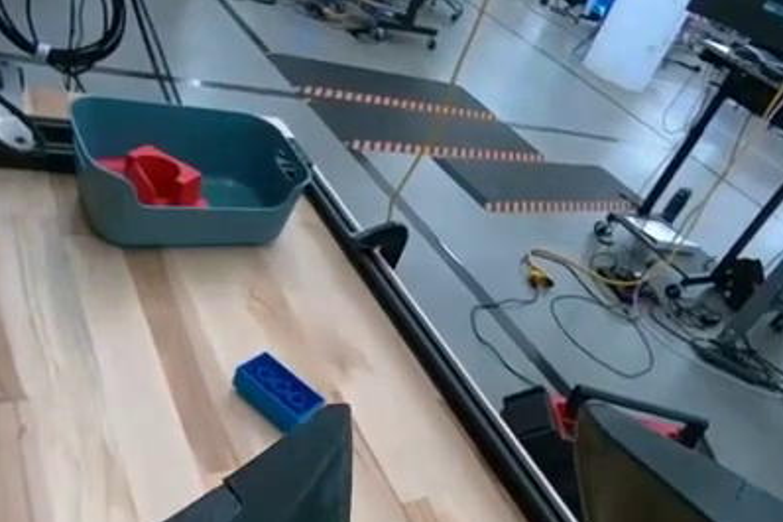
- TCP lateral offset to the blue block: left by 10.3 centimeters
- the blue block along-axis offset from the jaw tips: 34.1 centimeters
